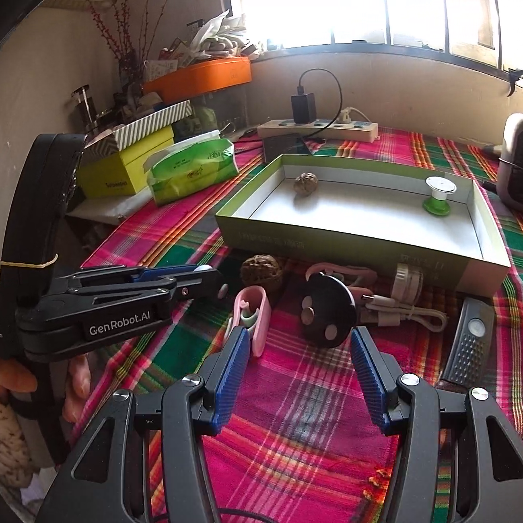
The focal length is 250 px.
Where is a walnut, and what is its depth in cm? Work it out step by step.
Position in the image: (304, 186)
Edge pixels: (295, 191), (316, 176)
Size in the image = sqrt((316 - 295)^2 + (191 - 176)^2) = 26 px
Actual size: about 2.8 cm
Depth = focal length * actual size / size in the image = 250 * 2.8 / 26 = 26.9 cm
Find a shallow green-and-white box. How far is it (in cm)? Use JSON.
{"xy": [365, 217], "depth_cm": 23.4}
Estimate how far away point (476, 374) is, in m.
0.098
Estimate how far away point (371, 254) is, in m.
0.167
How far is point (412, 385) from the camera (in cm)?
7.2
